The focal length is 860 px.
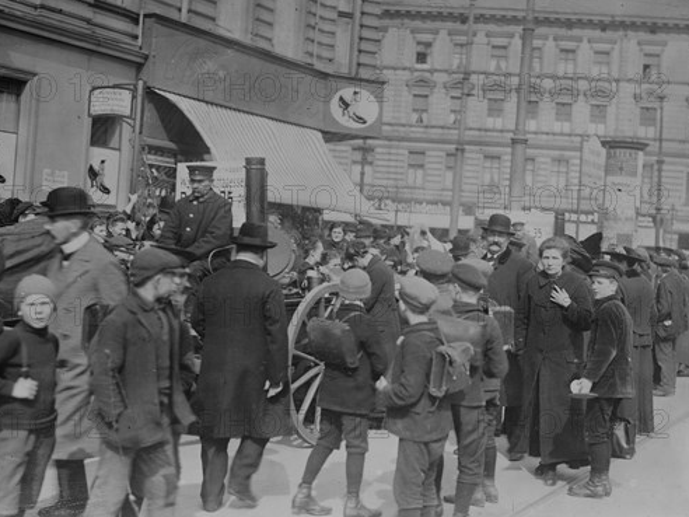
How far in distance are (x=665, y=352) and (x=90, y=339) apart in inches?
338

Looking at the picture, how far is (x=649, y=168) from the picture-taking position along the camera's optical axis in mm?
33087

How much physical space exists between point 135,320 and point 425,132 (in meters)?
33.5

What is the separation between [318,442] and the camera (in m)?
5.36

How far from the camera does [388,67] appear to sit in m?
30.6

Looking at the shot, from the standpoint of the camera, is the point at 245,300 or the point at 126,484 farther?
the point at 245,300

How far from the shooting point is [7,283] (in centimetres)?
502

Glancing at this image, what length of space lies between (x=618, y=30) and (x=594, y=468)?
18.8m

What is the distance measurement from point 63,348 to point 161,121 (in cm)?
966

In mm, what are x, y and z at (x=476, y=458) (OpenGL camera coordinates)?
(773, -1170, -5016)

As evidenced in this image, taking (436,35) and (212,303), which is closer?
(212,303)

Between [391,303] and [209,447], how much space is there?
8.93ft

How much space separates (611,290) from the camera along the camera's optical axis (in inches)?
248

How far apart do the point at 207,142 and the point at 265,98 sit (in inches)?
144

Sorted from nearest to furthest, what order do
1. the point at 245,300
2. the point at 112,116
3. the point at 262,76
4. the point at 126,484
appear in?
1. the point at 126,484
2. the point at 245,300
3. the point at 112,116
4. the point at 262,76

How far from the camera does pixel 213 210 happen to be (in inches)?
252

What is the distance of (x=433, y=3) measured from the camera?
1058 inches

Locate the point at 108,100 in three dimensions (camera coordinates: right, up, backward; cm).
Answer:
(-232, 156, -838)

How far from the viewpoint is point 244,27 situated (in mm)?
15690

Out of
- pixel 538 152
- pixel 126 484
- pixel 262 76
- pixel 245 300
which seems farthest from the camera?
pixel 538 152

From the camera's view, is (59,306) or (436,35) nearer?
(59,306)

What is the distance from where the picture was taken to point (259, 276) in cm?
524

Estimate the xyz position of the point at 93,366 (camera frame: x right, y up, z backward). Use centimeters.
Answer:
(-119, -51, -403)
